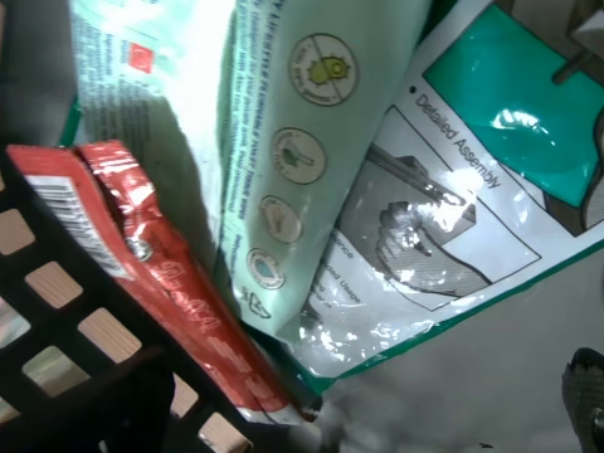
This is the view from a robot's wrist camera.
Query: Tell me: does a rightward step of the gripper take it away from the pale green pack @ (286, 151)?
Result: yep
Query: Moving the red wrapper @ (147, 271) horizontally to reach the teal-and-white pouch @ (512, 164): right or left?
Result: right
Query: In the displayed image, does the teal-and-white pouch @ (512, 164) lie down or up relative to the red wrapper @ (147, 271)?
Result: up
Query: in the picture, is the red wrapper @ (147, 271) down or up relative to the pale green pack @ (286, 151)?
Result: down
